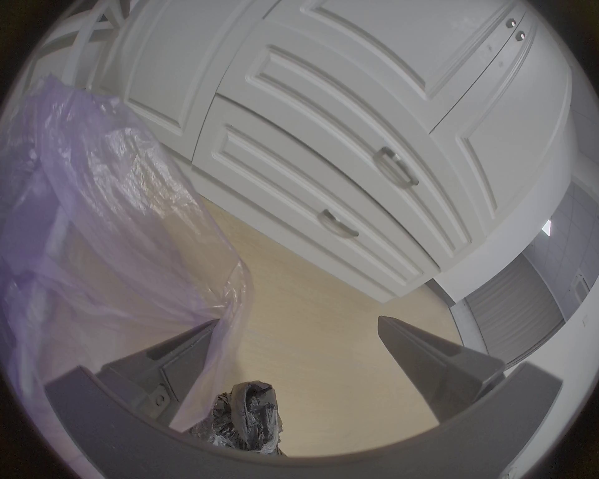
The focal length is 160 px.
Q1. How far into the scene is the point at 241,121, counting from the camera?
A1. 10.8 inches.

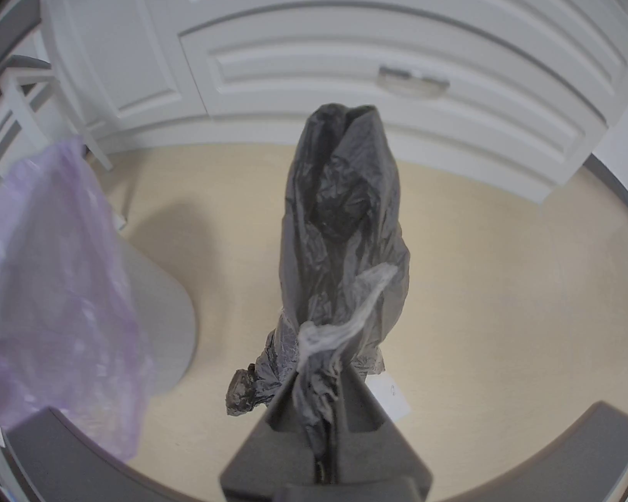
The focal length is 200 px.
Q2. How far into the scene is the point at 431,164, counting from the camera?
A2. 13.8 inches.

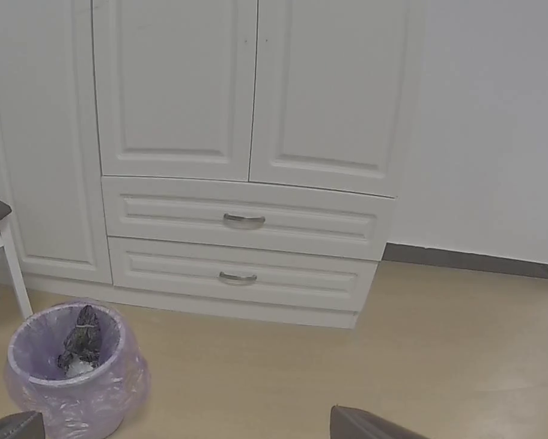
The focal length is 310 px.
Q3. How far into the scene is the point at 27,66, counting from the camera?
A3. 24.6 inches.

